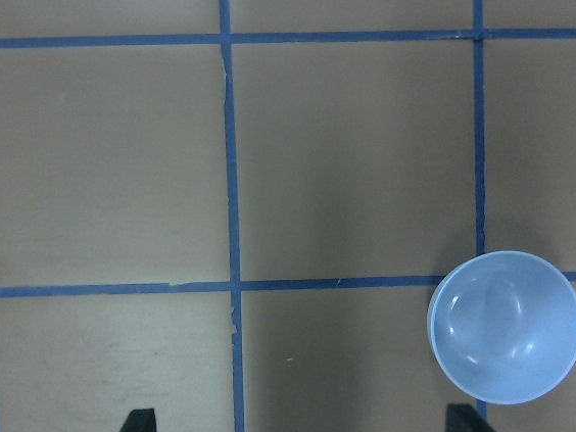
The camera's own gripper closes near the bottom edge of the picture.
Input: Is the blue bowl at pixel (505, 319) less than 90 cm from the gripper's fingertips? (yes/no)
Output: Yes.
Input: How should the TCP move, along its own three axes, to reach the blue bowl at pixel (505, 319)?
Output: 22.5 cm right, 4.8 cm down, 30.3 cm forward.
